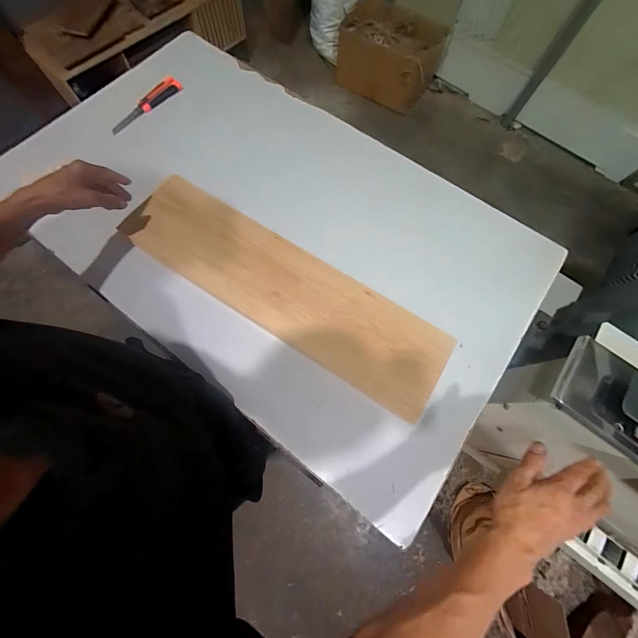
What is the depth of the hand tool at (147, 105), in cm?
69.2
